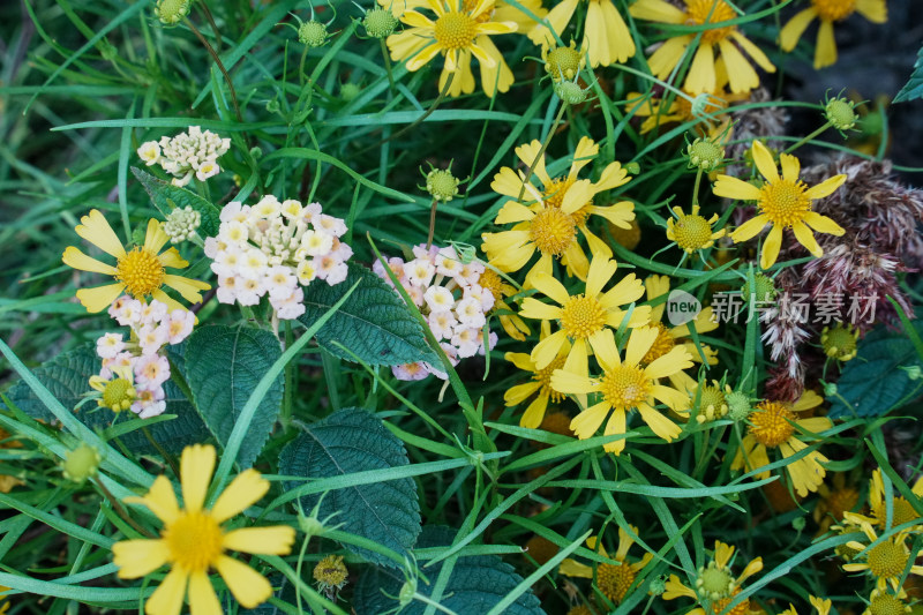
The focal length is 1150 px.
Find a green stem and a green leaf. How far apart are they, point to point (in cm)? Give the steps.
Green stem: at (542, 148), depth ≈ 31.5 cm
Green leaf: at (459, 589), depth ≈ 31.8 cm
Difference across the image ≈ 12.4 cm
Depth difference = 31.8 - 31.5 = 0.3 cm
Total distance = √(difference across the image² + depth difference²) = √(12.4² + 0.3²) = 12.4 cm
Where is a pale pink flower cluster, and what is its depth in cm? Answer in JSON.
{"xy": [276, 253], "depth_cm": 30.1}
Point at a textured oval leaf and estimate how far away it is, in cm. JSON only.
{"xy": [365, 501], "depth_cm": 31.1}
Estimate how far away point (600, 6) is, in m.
0.37
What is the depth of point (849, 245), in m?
0.35
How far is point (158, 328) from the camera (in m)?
0.30
